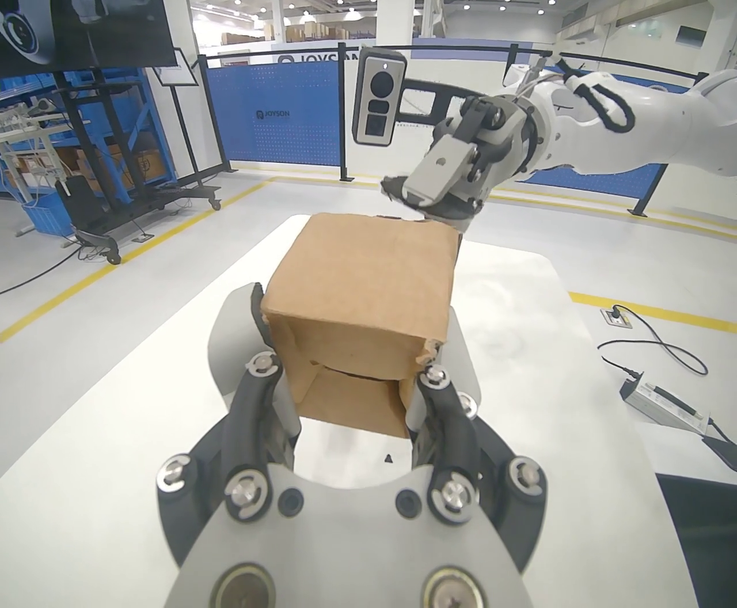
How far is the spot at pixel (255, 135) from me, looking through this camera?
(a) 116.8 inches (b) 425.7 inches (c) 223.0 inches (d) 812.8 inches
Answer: (a)
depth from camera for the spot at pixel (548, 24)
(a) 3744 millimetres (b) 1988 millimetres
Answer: (a)
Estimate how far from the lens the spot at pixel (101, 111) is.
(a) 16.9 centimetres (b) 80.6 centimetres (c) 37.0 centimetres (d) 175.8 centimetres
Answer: (d)
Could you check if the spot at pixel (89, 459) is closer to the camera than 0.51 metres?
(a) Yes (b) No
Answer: (a)
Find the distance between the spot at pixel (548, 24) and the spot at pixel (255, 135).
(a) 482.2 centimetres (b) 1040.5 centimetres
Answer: (a)
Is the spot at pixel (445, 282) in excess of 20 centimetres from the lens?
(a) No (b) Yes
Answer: (a)
